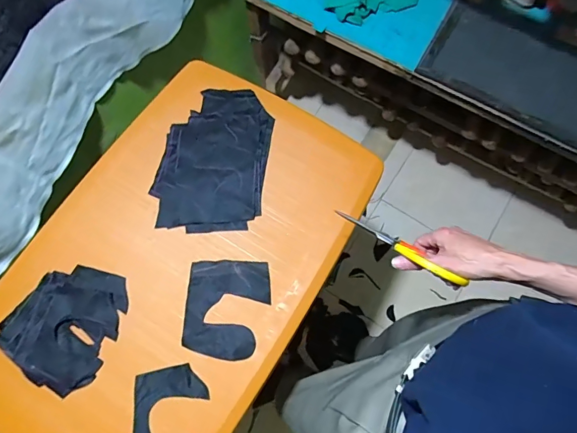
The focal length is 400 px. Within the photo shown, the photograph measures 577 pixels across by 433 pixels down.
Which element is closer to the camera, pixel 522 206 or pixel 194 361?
pixel 194 361

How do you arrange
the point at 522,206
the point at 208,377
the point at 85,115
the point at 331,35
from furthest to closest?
the point at 522,206 → the point at 331,35 → the point at 85,115 → the point at 208,377

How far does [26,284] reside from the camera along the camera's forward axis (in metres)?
0.701

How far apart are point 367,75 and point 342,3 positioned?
0.745ft

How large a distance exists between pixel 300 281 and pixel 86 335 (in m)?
0.372

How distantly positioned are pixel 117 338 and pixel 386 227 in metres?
1.071

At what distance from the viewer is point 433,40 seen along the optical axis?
0.971 metres

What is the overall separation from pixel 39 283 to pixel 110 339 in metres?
0.167

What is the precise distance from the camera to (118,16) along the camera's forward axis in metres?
0.816

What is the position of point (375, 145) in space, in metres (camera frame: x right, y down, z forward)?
(0.366, -0.300, 1.667)

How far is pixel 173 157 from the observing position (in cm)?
75.7

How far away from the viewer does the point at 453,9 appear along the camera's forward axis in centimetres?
97.9

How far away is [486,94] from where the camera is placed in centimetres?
92.1

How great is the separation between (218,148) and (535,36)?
846mm

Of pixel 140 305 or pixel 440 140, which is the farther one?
pixel 440 140

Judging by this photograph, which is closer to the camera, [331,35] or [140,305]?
[140,305]

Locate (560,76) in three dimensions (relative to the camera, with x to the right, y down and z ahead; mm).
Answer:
(639, -328, 930)

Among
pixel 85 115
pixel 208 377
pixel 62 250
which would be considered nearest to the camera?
pixel 208 377

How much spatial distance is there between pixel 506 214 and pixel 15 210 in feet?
5.165

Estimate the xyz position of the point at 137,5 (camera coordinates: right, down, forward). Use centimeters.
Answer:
(-31.6, -44.2, 82.9)

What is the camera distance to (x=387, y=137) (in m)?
1.628

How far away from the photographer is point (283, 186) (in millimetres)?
749

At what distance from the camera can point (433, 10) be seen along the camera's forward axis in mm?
997
